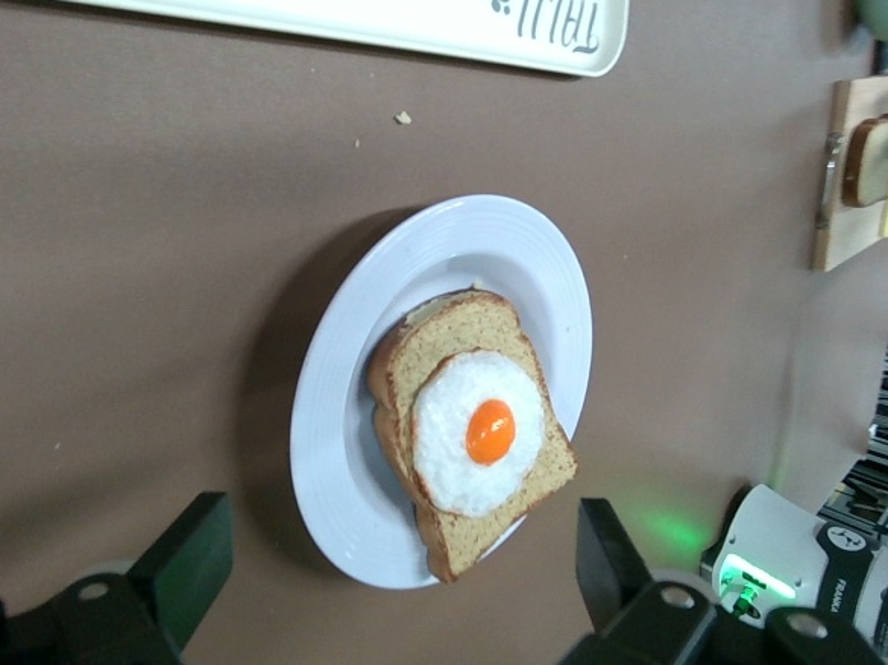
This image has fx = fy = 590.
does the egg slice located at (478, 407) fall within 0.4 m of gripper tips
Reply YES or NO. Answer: YES
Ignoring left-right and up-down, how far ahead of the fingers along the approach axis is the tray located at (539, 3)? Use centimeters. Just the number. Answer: 19.8
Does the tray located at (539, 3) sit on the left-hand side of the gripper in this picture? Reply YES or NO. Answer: NO
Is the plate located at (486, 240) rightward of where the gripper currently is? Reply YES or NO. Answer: YES
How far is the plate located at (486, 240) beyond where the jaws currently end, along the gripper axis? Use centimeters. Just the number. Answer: 15.5
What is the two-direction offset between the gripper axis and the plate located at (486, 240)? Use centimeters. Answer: right by 3.4, then up by 8.4
